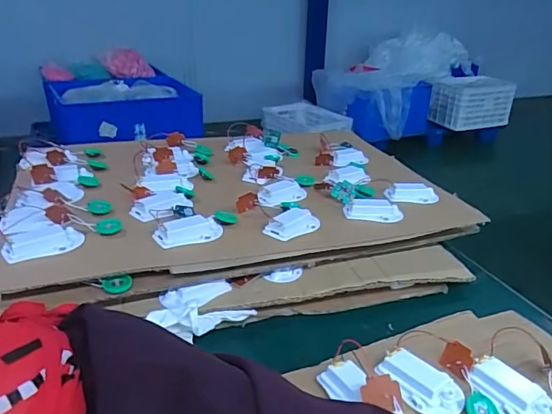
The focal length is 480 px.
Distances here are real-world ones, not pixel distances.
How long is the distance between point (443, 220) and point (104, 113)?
1.934m

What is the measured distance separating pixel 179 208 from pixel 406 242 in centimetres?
29.2

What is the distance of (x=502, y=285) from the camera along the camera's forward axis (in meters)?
0.627

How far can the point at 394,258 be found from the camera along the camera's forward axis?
0.637 meters

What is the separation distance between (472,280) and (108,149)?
586mm

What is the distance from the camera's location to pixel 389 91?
269.6 centimetres

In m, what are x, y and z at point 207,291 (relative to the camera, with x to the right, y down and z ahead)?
(-0.078, 0.097, 0.548)

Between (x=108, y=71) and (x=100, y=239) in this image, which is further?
(x=108, y=71)

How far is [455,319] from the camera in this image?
1.679 ft

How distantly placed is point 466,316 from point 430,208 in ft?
0.682

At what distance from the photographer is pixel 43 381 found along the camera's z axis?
0.204 meters

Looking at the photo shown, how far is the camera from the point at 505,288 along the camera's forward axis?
62.2 cm

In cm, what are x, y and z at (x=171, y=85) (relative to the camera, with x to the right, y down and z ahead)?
(-51.8, -60.6, 243.5)

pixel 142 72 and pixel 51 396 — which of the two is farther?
pixel 142 72

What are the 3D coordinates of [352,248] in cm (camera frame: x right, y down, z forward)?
(9.3, 5.1, 58.0)

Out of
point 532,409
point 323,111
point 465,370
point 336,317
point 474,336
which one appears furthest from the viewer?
point 323,111

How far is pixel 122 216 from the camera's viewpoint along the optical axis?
600 mm

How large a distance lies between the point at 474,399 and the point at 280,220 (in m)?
0.287

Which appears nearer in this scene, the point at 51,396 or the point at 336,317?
the point at 51,396

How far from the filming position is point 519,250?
6.314ft

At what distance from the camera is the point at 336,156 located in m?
0.801

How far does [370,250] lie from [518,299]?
0.207m

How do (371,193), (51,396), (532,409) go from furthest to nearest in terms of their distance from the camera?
1. (371,193)
2. (532,409)
3. (51,396)
